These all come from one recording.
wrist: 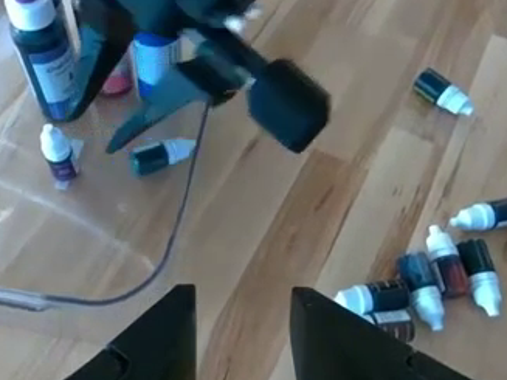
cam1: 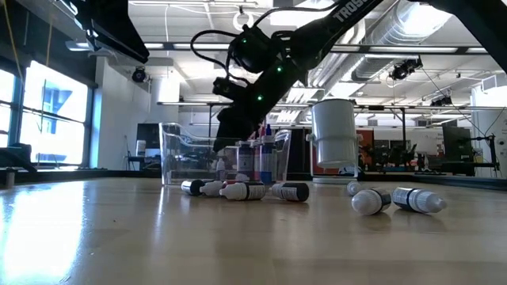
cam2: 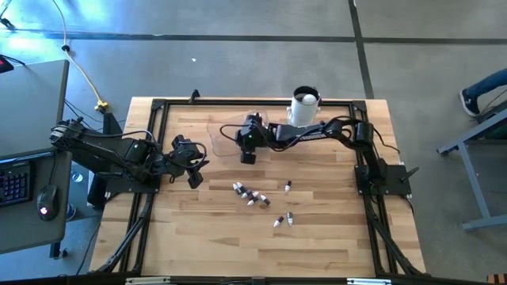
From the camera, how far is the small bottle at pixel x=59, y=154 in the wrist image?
About 12.8 inches
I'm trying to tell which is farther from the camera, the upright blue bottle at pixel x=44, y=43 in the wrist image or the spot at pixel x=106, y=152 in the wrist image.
The spot at pixel x=106, y=152 in the wrist image
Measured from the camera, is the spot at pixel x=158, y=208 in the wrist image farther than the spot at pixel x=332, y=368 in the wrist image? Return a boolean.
True
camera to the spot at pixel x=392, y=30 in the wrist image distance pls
About 18.3 inches
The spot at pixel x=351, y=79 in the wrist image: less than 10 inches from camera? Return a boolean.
False
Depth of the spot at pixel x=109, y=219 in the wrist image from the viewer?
About 13.3 inches
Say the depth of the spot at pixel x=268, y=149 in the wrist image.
About 15.0 inches
